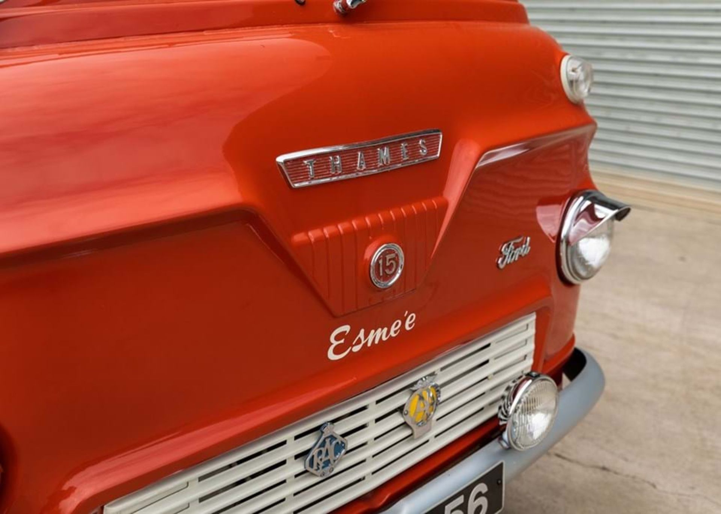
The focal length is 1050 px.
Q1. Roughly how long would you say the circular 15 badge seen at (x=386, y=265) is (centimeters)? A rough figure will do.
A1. It comes to about 8 cm.

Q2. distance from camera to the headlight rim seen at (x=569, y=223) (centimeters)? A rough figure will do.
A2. Somewhere near 216 cm.

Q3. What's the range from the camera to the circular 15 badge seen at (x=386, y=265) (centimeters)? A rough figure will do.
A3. About 177 cm from the camera.

